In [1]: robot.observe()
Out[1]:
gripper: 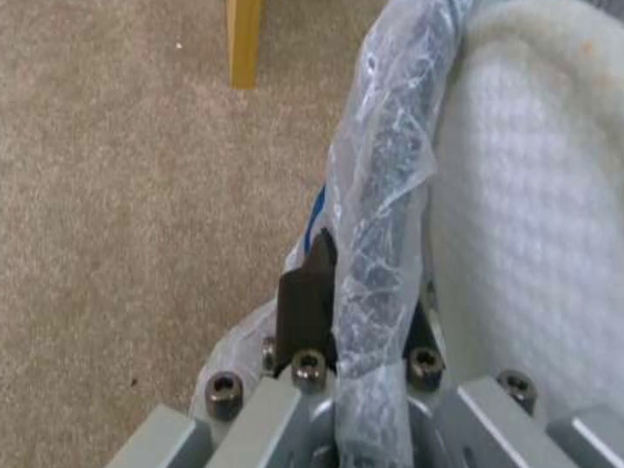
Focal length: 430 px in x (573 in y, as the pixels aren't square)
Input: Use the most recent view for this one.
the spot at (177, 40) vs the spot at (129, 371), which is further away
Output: spot at (177, 40)
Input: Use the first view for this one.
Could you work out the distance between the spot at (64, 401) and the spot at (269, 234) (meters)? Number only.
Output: 0.195
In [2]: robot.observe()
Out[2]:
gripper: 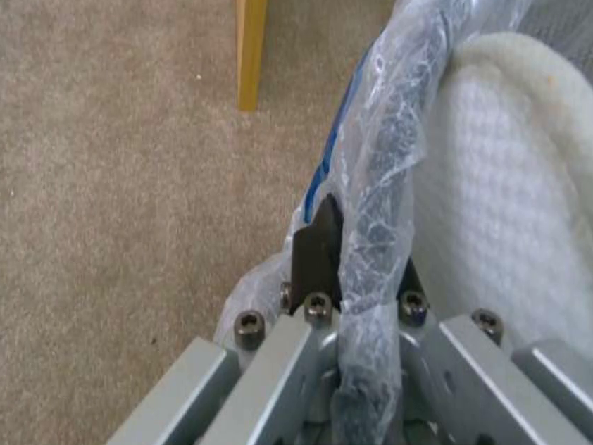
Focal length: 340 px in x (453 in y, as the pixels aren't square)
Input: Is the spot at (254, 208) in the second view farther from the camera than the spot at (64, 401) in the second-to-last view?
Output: yep
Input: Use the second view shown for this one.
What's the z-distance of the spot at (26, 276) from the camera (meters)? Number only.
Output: 0.349
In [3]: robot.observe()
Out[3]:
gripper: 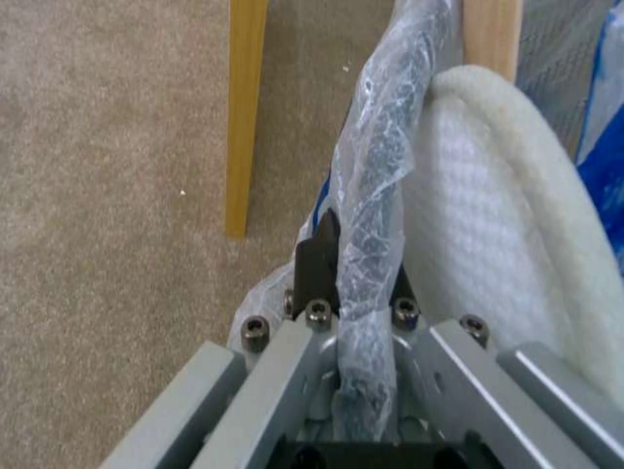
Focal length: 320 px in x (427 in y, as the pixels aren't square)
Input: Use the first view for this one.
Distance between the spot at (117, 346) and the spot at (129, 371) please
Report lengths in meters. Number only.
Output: 0.019
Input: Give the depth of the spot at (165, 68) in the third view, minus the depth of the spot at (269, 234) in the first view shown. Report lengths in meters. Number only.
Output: 0.081
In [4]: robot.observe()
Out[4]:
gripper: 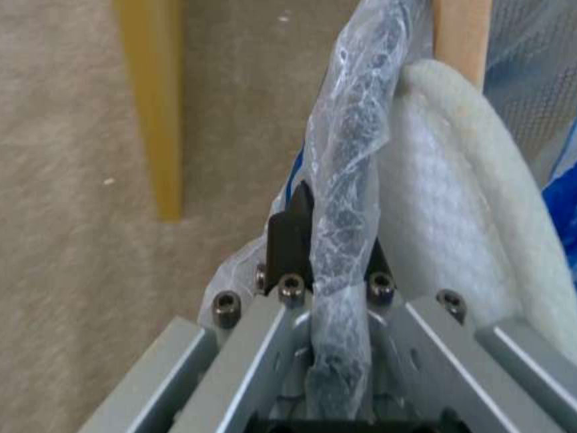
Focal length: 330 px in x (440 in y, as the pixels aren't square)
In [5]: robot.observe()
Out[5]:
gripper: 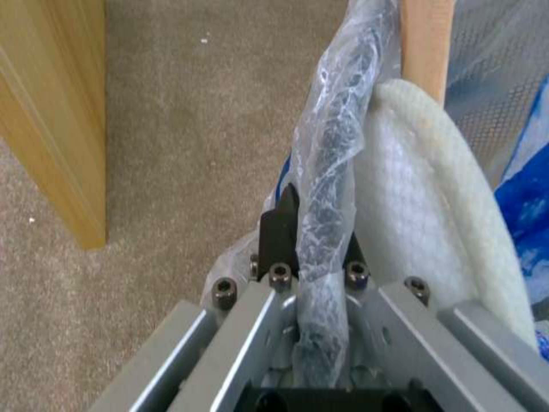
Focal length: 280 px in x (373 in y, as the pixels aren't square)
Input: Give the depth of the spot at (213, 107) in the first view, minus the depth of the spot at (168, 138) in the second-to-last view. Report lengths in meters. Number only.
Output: 0.161
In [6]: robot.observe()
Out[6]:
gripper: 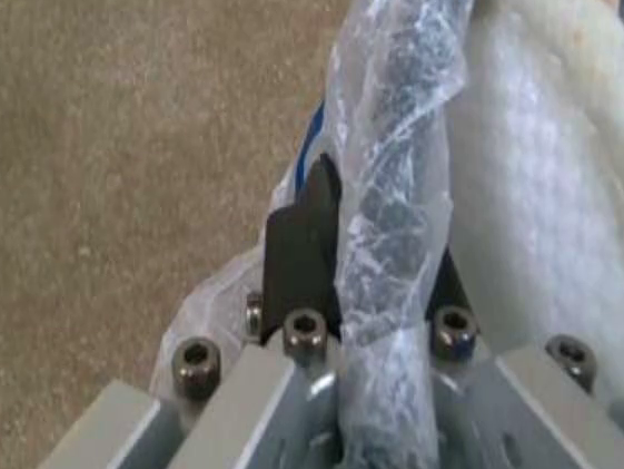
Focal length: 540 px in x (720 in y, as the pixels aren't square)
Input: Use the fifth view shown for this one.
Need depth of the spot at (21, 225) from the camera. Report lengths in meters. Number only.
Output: 0.330
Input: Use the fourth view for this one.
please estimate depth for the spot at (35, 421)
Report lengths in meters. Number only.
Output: 0.277
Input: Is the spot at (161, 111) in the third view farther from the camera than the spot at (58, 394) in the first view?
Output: yep
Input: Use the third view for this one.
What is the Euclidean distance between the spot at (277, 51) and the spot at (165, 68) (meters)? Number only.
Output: 0.187
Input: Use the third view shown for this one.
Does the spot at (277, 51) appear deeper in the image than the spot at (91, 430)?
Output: yep
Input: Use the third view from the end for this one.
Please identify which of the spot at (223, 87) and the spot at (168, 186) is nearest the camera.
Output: spot at (168, 186)
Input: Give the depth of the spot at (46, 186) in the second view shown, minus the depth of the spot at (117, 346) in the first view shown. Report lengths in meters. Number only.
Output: 0.066
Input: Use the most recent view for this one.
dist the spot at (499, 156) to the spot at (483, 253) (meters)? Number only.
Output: 0.017
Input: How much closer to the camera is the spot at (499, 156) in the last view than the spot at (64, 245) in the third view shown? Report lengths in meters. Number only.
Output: 0.226
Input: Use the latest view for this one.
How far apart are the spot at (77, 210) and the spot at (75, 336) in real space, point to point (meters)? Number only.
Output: 0.070
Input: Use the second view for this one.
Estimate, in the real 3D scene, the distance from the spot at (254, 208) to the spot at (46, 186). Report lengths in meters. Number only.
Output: 0.229
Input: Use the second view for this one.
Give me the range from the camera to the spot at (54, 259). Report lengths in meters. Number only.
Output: 0.360
